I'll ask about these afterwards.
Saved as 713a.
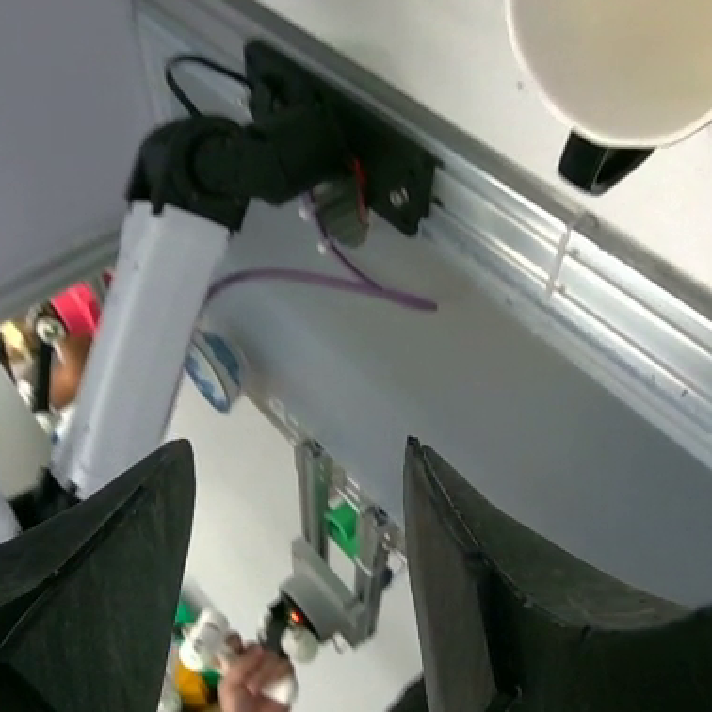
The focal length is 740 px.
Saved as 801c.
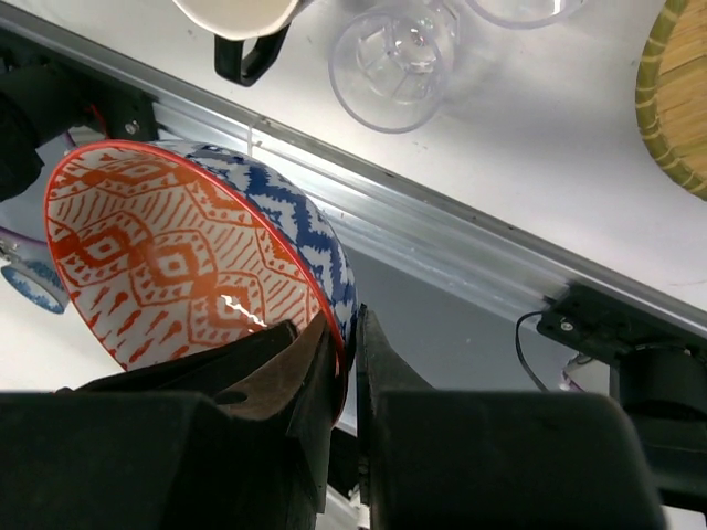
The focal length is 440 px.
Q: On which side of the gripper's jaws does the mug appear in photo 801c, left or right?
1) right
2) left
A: 2
